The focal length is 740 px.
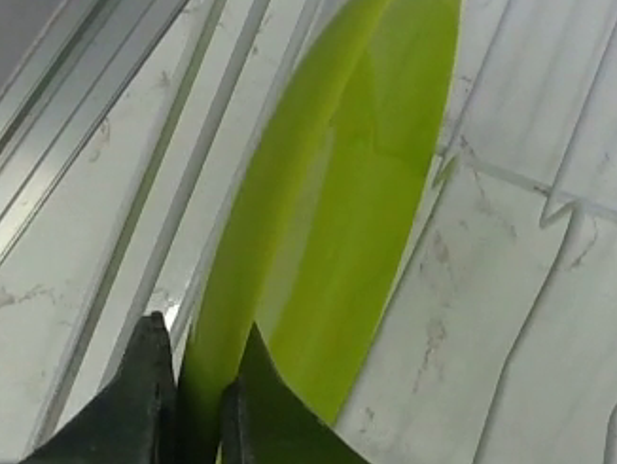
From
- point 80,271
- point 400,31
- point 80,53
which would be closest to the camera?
point 400,31

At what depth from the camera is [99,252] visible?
9.90 inches

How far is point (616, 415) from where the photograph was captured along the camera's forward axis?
25.5cm

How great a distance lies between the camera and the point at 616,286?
25.7 centimetres

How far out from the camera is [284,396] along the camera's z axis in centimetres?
9.9

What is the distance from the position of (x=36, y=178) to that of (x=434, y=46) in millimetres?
151

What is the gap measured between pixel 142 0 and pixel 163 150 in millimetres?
62

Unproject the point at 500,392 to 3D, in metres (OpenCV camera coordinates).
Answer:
(0.063, 0.053, 0.254)

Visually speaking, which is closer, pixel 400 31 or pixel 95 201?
pixel 400 31

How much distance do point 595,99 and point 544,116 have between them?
0.02m

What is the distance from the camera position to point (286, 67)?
0.26 meters

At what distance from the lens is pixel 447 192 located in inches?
10.06

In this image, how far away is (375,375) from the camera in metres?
0.25

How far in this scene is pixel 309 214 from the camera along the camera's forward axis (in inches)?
7.51

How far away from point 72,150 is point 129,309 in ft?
0.21

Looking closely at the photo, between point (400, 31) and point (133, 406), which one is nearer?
point (133, 406)

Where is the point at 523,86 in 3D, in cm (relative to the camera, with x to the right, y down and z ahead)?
(7.1, -4.8, 25.8)

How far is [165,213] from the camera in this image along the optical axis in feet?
0.83

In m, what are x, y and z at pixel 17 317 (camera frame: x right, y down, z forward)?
(-0.102, 0.030, 0.249)

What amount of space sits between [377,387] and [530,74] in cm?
11.6

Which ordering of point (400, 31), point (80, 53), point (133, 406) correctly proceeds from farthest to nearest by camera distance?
point (80, 53)
point (400, 31)
point (133, 406)

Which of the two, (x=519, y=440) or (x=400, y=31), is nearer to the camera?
(x=400, y=31)

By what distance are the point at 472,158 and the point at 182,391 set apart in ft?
0.58
